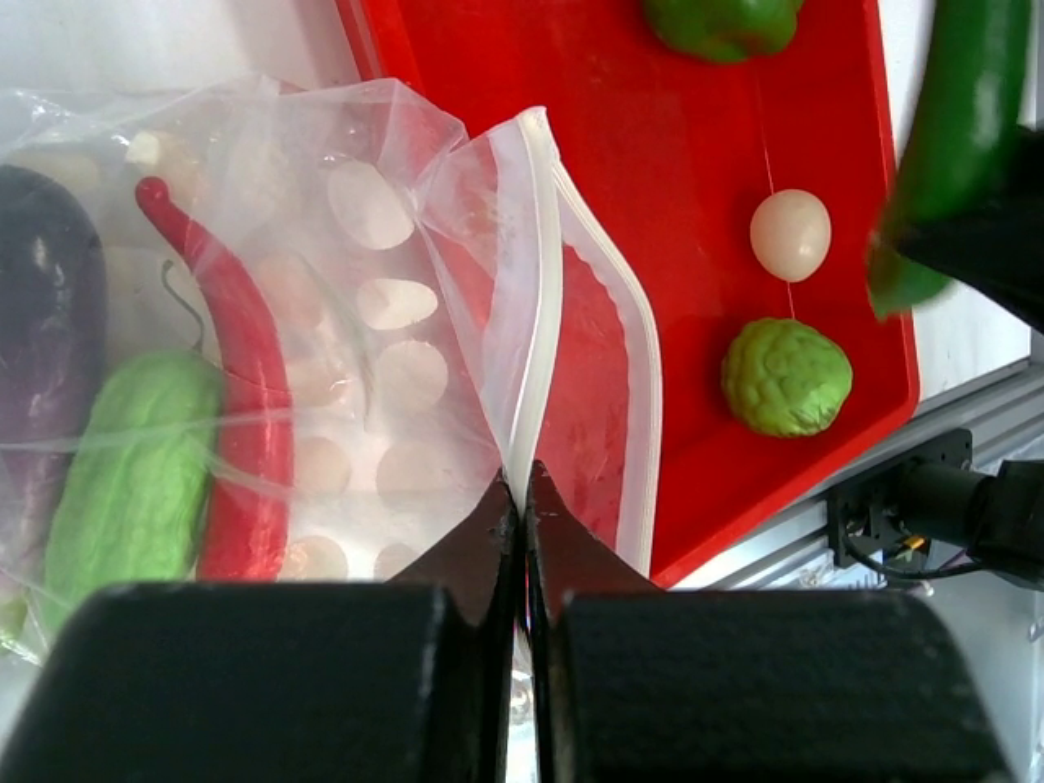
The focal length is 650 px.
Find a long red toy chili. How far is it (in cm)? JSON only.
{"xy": [248, 517], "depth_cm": 22.8}
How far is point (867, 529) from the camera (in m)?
0.499
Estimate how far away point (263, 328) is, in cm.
23.6
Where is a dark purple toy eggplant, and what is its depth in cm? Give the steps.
Position in the image: (53, 265)
Edges: (53, 181), (53, 511)
Apparent span = 511 - 181 = 330 px
Real span ~ 10.8 cm
Distance from the camera = focal length * real span / apparent span = 650 * 10.8 / 330 = 21.3 cm
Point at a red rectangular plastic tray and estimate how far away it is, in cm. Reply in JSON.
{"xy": [676, 142], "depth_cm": 37.6}
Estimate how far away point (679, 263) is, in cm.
38.7
